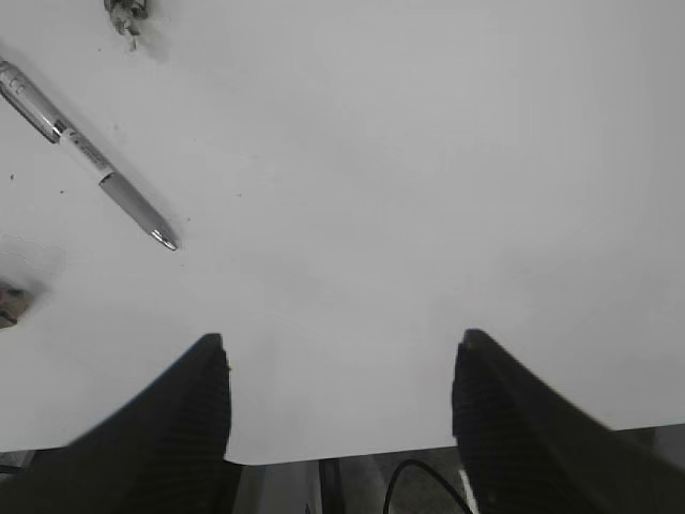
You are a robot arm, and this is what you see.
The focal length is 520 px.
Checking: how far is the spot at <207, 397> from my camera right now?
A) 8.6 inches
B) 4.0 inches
B
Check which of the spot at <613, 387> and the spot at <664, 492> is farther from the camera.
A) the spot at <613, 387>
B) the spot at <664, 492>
A
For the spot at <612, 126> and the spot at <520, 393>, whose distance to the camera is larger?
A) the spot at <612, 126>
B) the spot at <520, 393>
A
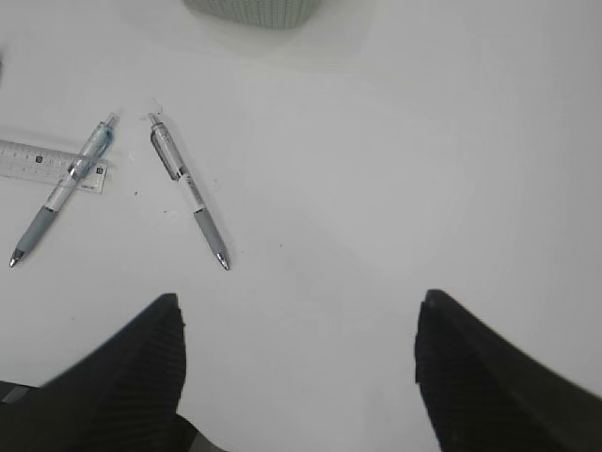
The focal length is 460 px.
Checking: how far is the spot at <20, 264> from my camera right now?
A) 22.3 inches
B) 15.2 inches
B
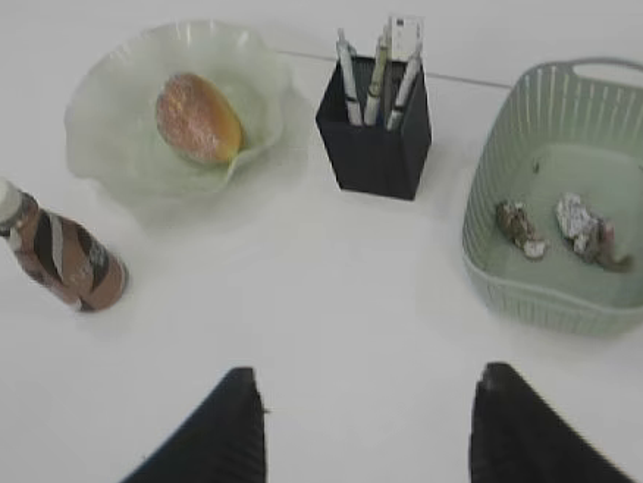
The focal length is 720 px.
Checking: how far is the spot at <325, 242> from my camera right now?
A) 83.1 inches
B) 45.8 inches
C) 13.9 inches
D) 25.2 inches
D
